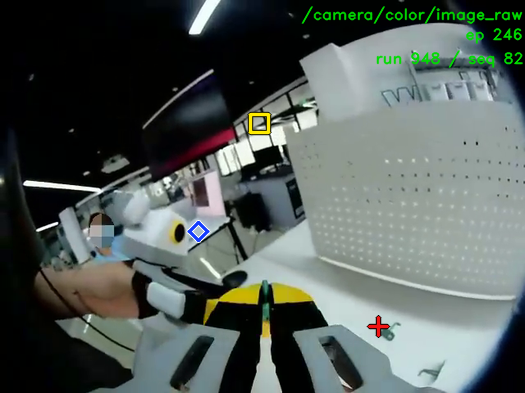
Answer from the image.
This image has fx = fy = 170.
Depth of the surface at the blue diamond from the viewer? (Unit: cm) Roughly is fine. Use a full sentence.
The surface at the blue diamond sits 78 cm from the camera.
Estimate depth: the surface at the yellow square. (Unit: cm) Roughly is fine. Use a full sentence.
The surface at the yellow square lies at roughly 464 cm from the camera.
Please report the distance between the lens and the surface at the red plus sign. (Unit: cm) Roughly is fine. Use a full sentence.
The camera is separated from the surface at the red plus sign by 22 cm.
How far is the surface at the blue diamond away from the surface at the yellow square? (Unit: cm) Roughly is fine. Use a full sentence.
The surface at the yellow square lies at a distance from the surface at the blue diamond of about 455 cm.
